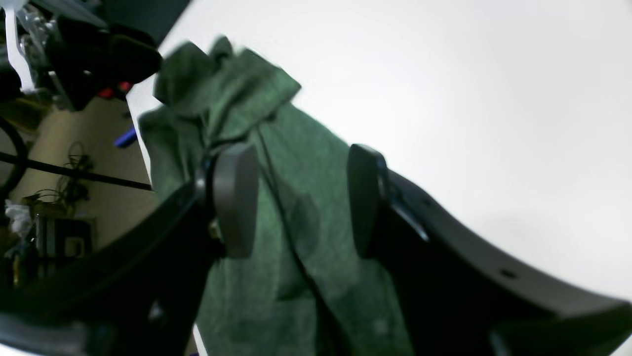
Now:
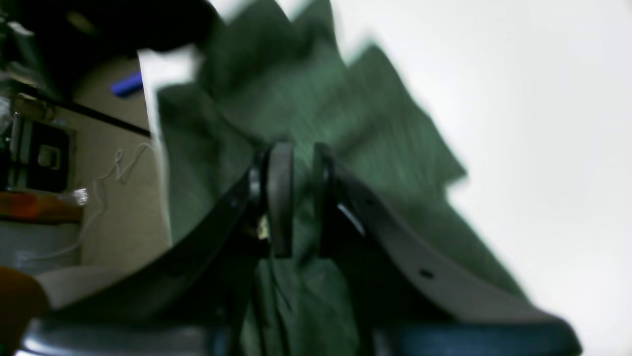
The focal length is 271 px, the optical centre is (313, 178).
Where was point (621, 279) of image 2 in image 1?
[380, 110]
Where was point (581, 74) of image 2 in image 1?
[343, 23]
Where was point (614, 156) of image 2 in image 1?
[364, 54]
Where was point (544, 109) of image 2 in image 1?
[332, 45]
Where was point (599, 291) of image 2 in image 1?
[372, 120]
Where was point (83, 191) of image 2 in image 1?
hidden
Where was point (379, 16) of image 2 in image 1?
[254, 31]
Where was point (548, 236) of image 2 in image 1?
[346, 105]
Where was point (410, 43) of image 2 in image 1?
[270, 39]
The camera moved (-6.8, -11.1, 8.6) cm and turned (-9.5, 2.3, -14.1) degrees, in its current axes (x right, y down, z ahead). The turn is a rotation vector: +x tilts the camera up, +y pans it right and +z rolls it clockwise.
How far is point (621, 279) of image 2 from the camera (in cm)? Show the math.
Same point in image 1: (380, 110)
Lens distortion: too large to triangulate
Depth ≈ 10.6 cm
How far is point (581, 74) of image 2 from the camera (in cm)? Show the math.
Same point in image 1: (343, 23)
Lens distortion: small
Without the rotation = (343, 23) rotated by (9.5, -2.3, 14.1) degrees = (382, -29)
Parallax in x = 382 − 581 = -199 px
Pixels from centre = 382 − 313 = 69 px
Depth = (focal length × move right − pixels from centre × move ahead) / parallax = (271 × (-6.8) − 69 × 8.6) / (-199) = (-1842.8 − 593.4) / (-199) = -2436.2 / (-199) = 12.2 cm
